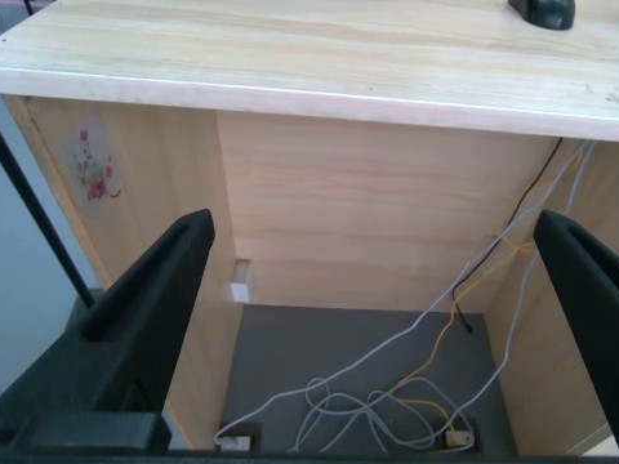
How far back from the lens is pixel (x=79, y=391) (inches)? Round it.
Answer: 3
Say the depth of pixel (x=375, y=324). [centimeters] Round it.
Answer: 127
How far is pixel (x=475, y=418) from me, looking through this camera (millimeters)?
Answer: 1094
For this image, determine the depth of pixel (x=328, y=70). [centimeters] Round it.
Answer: 30
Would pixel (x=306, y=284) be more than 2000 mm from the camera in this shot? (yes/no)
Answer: no
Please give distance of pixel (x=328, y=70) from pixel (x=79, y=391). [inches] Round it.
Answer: 10
